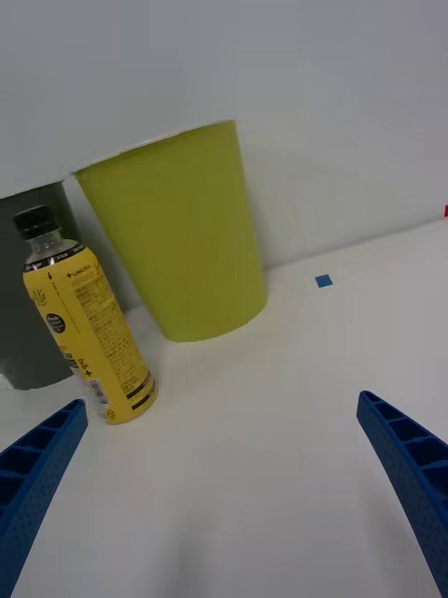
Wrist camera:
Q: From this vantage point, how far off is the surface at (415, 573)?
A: Roughly 17.5 centimeters.
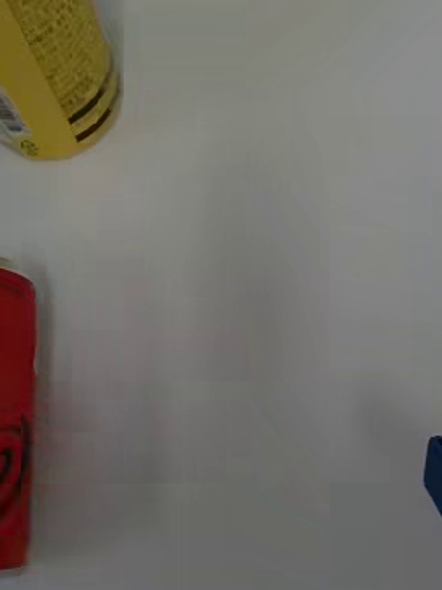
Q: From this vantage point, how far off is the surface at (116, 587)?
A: Roughly 22.1 centimeters.
